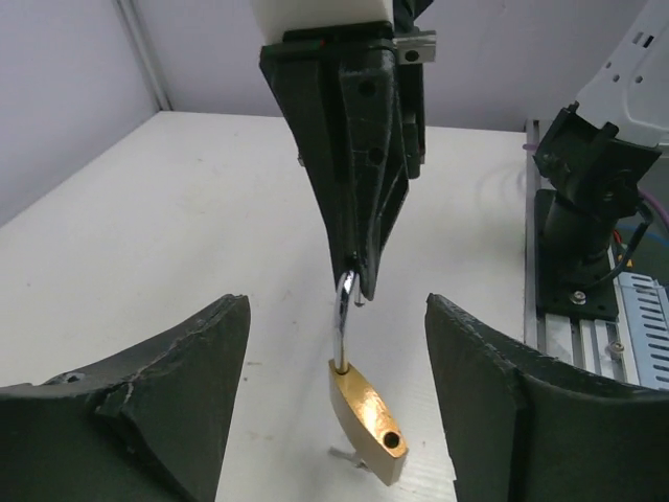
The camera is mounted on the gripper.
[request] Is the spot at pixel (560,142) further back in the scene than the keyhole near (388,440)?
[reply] yes
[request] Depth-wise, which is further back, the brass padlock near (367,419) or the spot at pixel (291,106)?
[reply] brass padlock near (367,419)
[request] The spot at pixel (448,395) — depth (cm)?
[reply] 11.7
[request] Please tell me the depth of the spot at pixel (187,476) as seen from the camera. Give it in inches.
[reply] 3.6
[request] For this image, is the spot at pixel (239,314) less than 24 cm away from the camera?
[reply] yes
